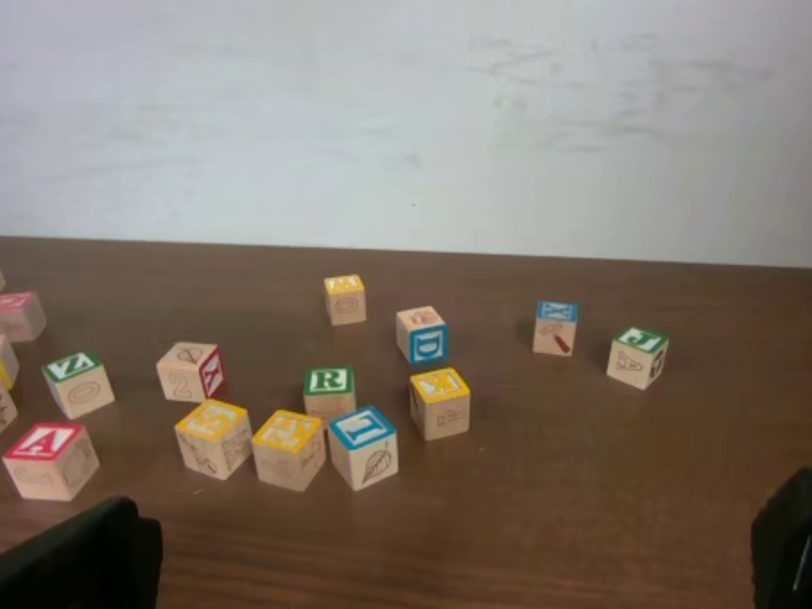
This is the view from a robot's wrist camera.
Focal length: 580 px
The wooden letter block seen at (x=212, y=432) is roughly 44 mm across.
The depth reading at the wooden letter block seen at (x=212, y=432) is 331 mm.
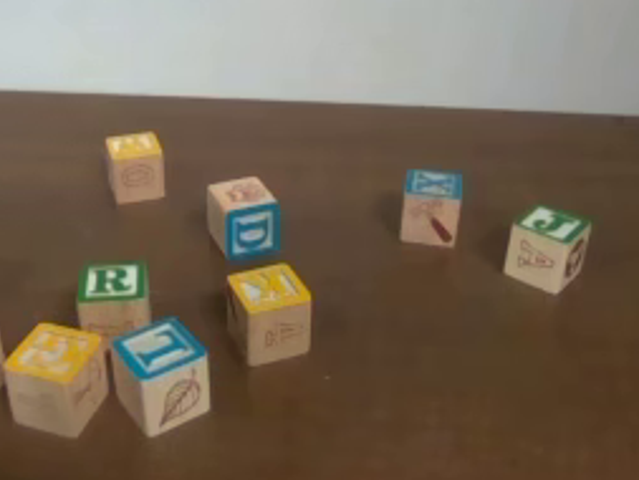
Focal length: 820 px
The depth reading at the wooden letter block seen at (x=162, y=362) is 327 mm.
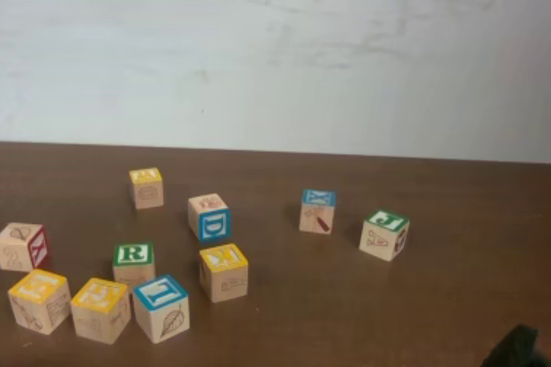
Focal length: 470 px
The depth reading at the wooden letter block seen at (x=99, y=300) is 328 mm.
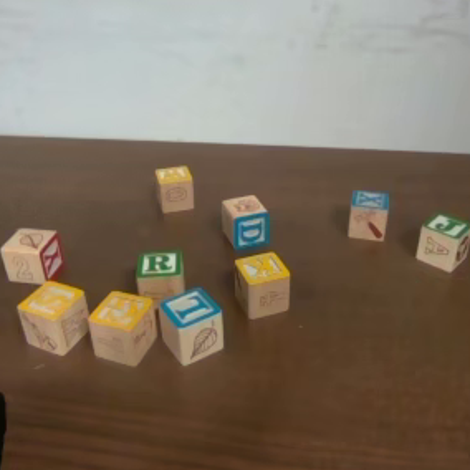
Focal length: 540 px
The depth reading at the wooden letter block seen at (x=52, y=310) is 332 mm.
